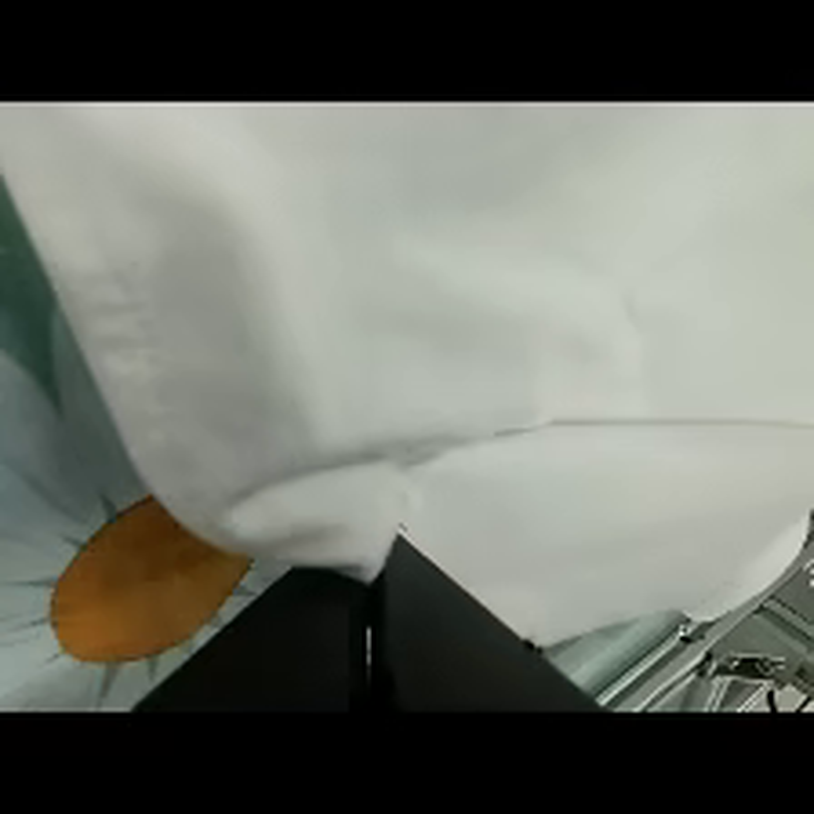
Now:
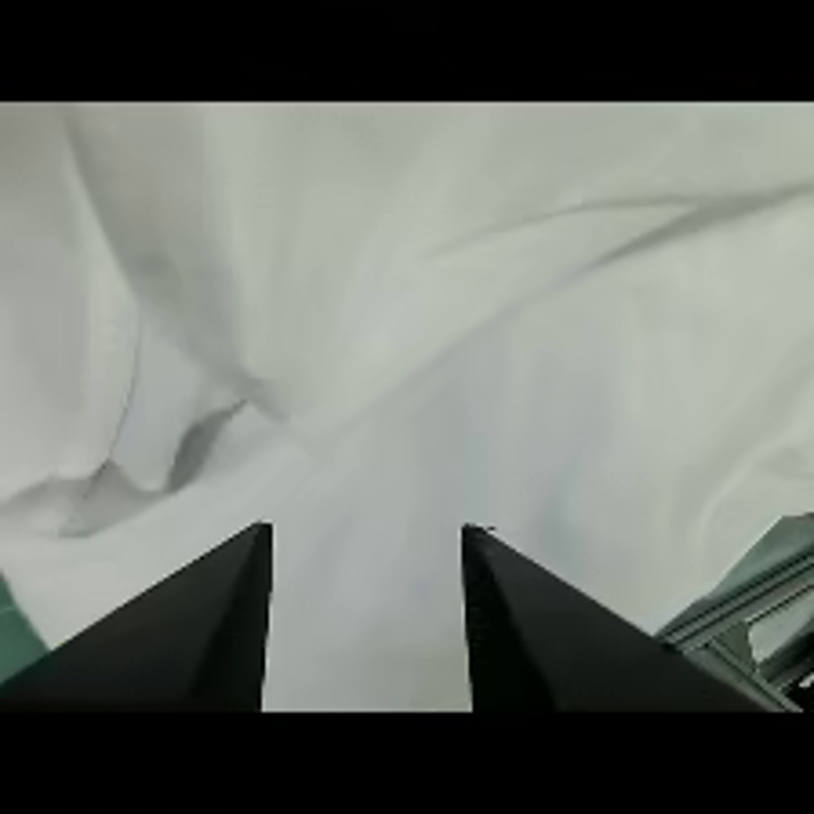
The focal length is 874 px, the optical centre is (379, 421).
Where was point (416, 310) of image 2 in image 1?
[263, 220]
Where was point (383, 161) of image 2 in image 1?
out of view
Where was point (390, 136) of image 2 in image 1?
out of view
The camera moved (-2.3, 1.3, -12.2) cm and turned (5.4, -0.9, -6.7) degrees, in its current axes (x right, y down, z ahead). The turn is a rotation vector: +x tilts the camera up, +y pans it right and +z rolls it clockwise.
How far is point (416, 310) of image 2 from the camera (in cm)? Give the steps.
Match in image 1: (263, 220)
Lens distortion: small
Corrected for the turn = (263, 220) rotated by (-5.4, 0.9, 6.7) degrees = (298, 294)
Shift in x = 298 - 416 = -118 px
Pixels from centre = 298 - 379 = -81 px
Depth = (focal length * move right - pixels from centre * move ahead) / shift = (874 * (-2.3) - (-81) * (-12.2)) / (-118) = (-2010.2 - 988.2) / (-118) = -2998.4 / (-118) = 25.4 cm
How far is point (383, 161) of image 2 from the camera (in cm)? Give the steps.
Match in image 1: out of view, so can't triangulate
Estimated depth ~ 21.9 cm
